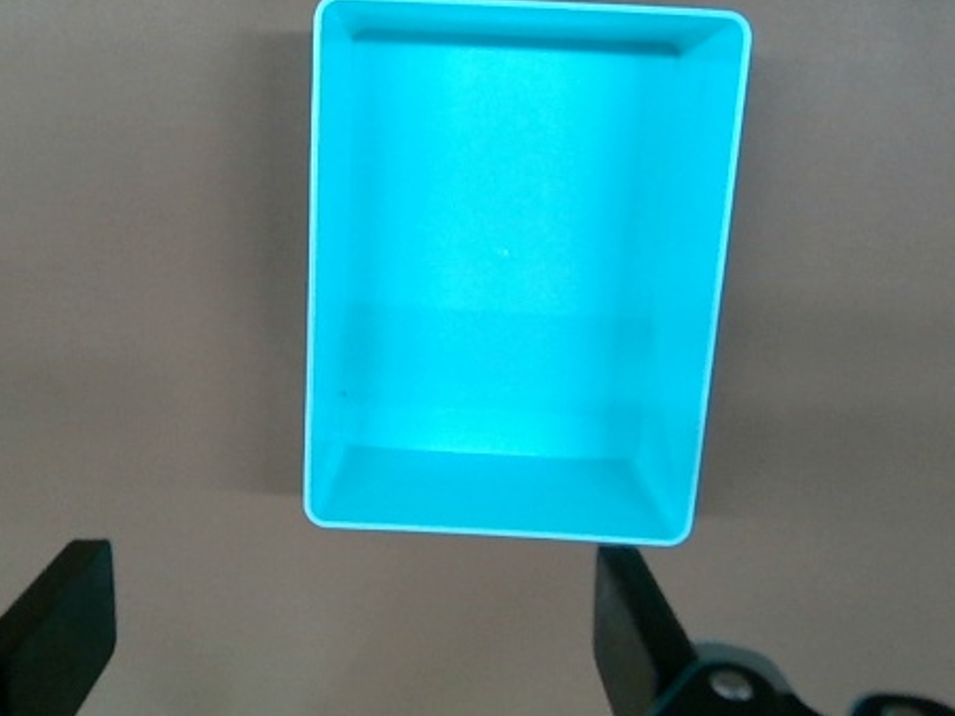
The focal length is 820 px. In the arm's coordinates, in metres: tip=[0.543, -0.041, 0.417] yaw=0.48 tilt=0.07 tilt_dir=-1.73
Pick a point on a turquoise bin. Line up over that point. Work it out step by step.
Turquoise bin: pixel (526, 157)
Going straight down, the gripper lands at: (418, 248)
Error right in the picture ≈ 0.073 m
Error up in the picture ≈ 0.061 m
Picture right, in the arm's axes = (cos(yaw), sin(yaw)) = (cos(0.48), sin(0.48)) = (0.887, 0.462)
Picture up, in the arm's axes = (-sin(yaw), cos(yaw)) = (-0.462, 0.887)
Move = error right × picture right + error up × picture up = 0.073 × (0.887, 0.462) + 0.061 × (-0.462, 0.887) = (0.037, 0.088) m
Target = tip + move = (0.543, -0.041) + (0.037, 0.088) = (0.580, 0.047) m
Distance to move = √(0.037² + 0.088²) = 0.095 m
Lined up already (within 0.02 m)? 0.095 ≥ 0.02, so no
